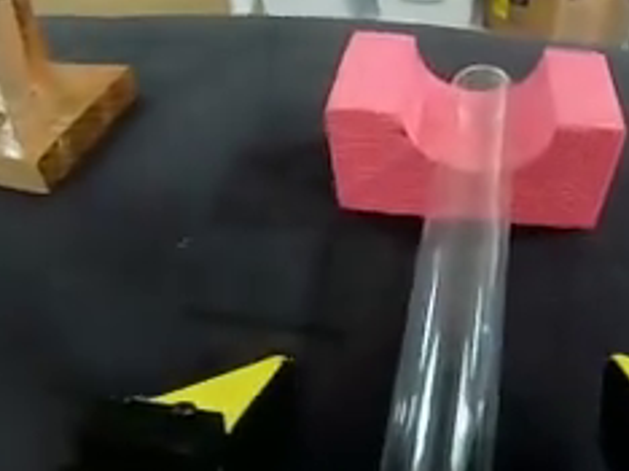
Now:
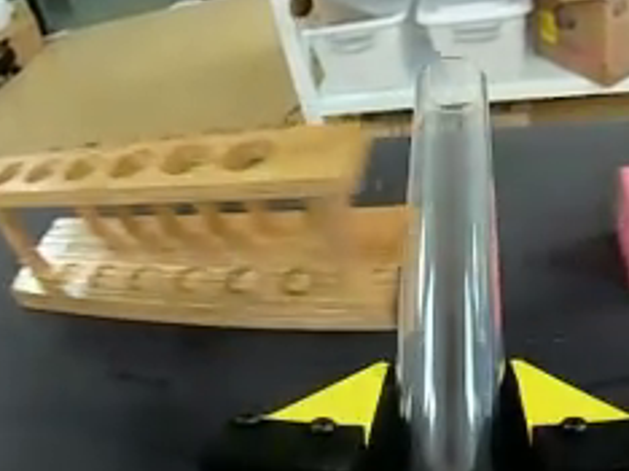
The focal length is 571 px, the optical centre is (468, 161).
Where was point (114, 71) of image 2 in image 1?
out of view
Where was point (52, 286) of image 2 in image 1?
out of view
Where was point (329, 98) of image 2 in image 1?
hidden
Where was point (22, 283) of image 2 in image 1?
out of view
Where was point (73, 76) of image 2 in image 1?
out of view
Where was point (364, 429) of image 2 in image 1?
on the gripper
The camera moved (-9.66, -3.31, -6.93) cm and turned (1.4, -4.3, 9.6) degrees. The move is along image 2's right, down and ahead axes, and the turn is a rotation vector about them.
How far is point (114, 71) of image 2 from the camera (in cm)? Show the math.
In image 1: out of view, so can't triangulate
Depth by eye ≈ 252.5 cm
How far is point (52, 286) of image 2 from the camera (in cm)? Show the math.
In image 1: out of view, so can't triangulate
Depth by eye ≈ 25.3 cm
